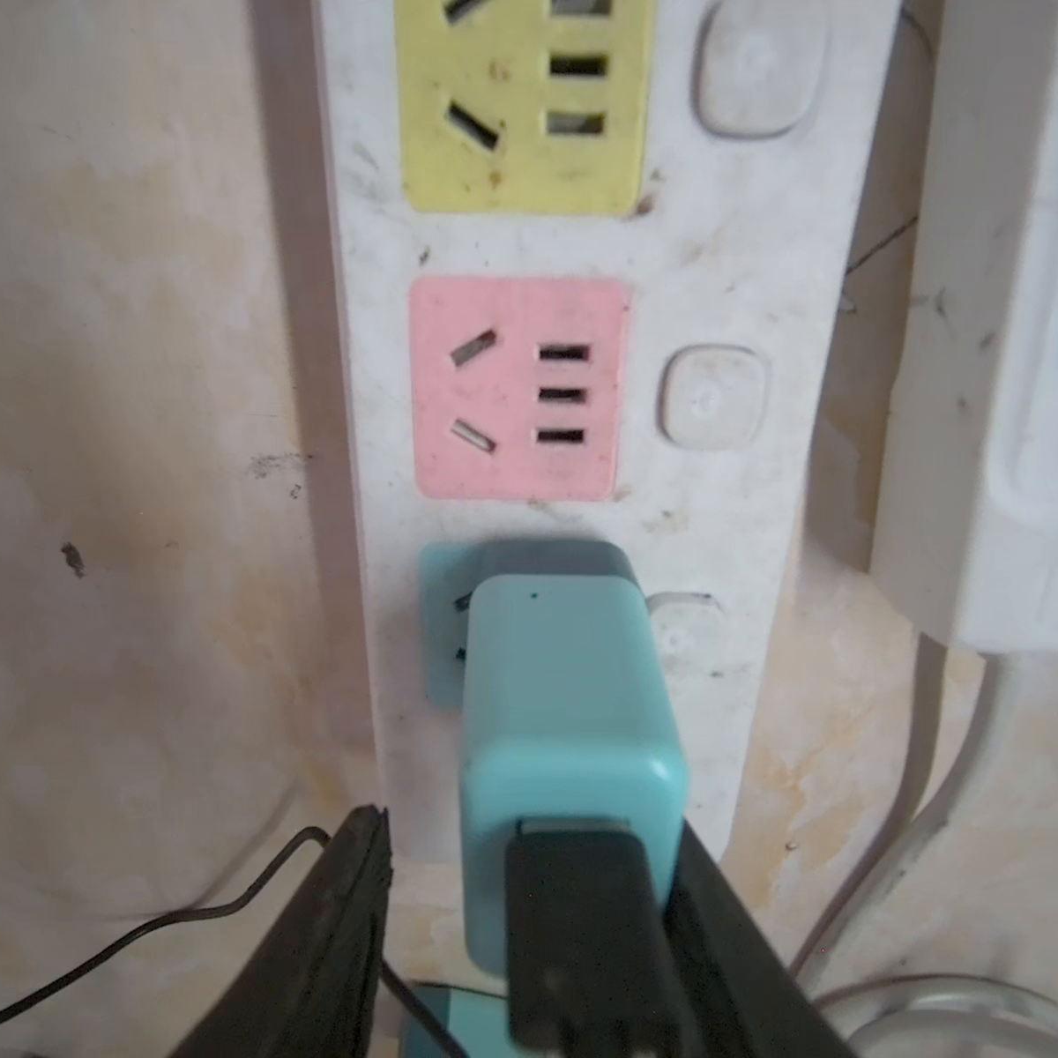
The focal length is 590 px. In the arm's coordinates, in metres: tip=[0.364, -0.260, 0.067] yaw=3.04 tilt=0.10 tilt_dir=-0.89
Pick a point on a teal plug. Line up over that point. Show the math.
Teal plug: at (564, 697)
Going straight down, the gripper lands at: (515, 627)
Error right in the image ≈ 0.008 m
Error up in the image ≈ 0.036 m, ignoring height (the point only appears below the landing spot because of the viewpoint)
Image right, in the arm's axes = (cos(yaw), sin(yaw)) = (cos(3.04), sin(3.04)) = (-0.995, 0.101)
Image up, in the arm's axes = (-sin(yaw), cos(yaw)) = (-0.101, -0.995)
Move = error right * image right + error up * image up = 0.008 * (-0.995, 0.101) + 0.036 * (-0.101, -0.995) = (-0.012, -0.035) m
Target = tip + move = (0.364, -0.260) + (-0.012, -0.035) = (0.352, -0.295) m
Length of the move = sqrt((-0.012)^2 + (-0.035)^2) = 0.037 m
Lined up already (within 0.02 m)? 0.037 >= 0.02, so no
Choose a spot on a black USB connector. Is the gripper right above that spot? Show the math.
Black USB connector: at (573, 935)
Going straight down, the gripper lands at: (515, 627)
Error right in the image ≈ 0.008 m
Error up in the image ≈ 0.026 m, ignoring height (the point only appears below the landing spot because of the viewpoint)
Image right, in the arm's axes = (cos(yaw), sin(yaw)) = (cos(3.04), sin(3.04)) = (-0.995, 0.101)
Image up, in the arm's axes = (-sin(yaw), cos(yaw)) = (-0.101, -0.995)
Move = error right * image right + error up * image up = 0.008 * (-0.995, 0.101) + 0.026 * (-0.101, -0.995) = (-0.011, -0.025) m
Target = tip + move = (0.364, -0.260) + (-0.011, -0.025) = (0.353, -0.285) m
Length of the move = sqrt((-0.011)^2 + (-0.025)^2) = 0.027 m
Lined up (within 0.02 m)? 0.027 >= 0.02, so no
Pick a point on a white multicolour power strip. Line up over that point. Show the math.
White multicolour power strip: at (730, 274)
Going straight down, the gripper lands at: (515, 627)
Error right in the image ≈ 0.032 m
Error up in the image ≈ 0.079 m
Image right, in the arm's axes = (cos(yaw), sin(yaw)) = (cos(3.04), sin(3.04)) = (-0.995, 0.101)
Image up, in the arm's axes = (-sin(yaw), cos(yaw)) = (-0.101, -0.995)
Move = error right * image right + error up * image up = 0.032 * (-0.995, 0.101) + 0.079 * (-0.101, -0.995) = (-0.040, -0.075) m
Target = tip + move = (0.364, -0.260) + (-0.040, -0.075) = (0.324, -0.335) m
Length of the move = sqrt((-0.040)^2 + (-0.075)^2) = 0.085 m
Lined up already (within 0.02 m)? 0.085 >= 0.02, so no
